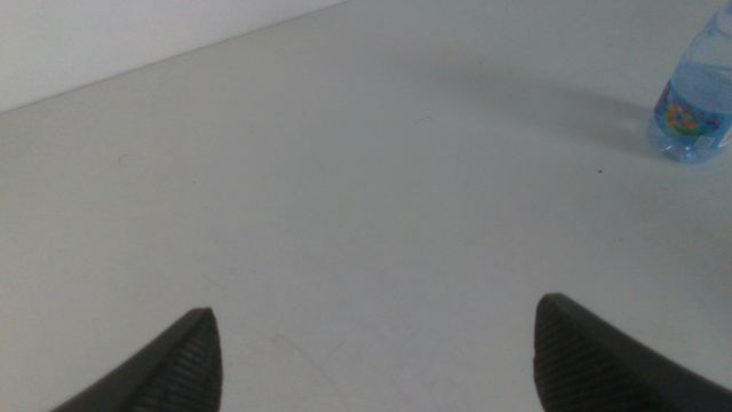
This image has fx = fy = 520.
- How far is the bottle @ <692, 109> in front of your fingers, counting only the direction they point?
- The bottle @ <692, 109>: 11.2 in.
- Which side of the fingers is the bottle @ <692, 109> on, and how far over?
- Close to 9.4 in right.
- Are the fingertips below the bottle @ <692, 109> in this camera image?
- Yes.
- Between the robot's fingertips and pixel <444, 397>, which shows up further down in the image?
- In the image, pixel <444, 397> appears further down.
